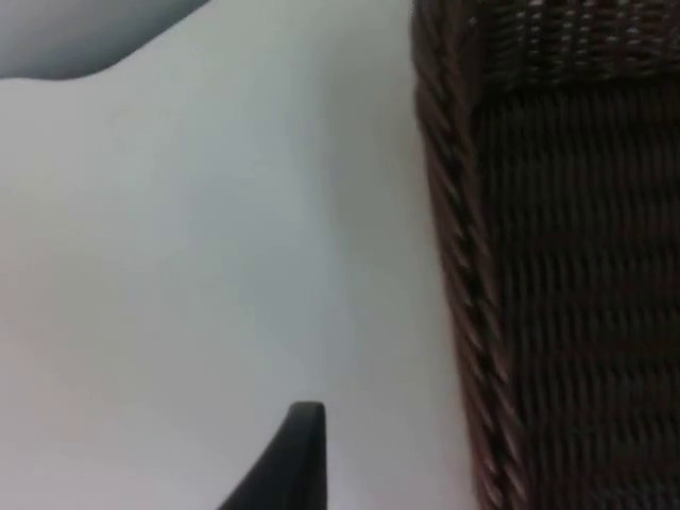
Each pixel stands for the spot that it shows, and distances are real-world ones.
- direct distance the spot at pixel (x=277, y=236)–the spot at pixel (x=499, y=20): 5 inches.
- the spot at pixel (x=277, y=236) z-depth: 11 inches.
- the spot at pixel (x=99, y=436) depth value: 10 inches.
- estimated depth of the spot at pixel (x=44, y=363): 10 inches.
- the spot at pixel (x=645, y=411) distance from lens: 11 inches.
- direct distance the spot at pixel (x=163, y=189)–the spot at pixel (x=99, y=436): 4 inches.
- the spot at pixel (x=163, y=189) z-depth: 11 inches.
- Euclidean distance the spot at pixel (x=368, y=102) to the spot at pixel (x=645, y=411): 7 inches.
